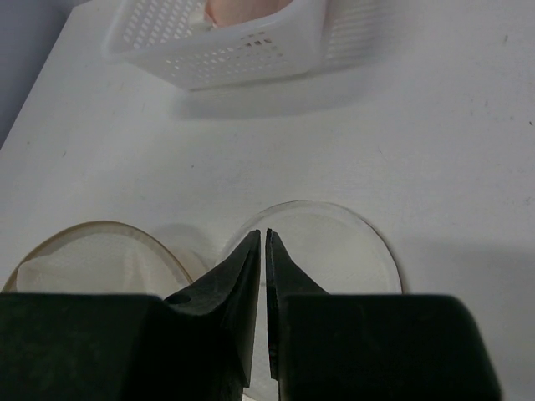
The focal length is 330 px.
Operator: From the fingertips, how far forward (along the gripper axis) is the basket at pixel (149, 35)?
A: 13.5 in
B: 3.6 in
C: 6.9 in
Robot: A
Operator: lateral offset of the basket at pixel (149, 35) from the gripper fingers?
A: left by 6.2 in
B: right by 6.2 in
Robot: A
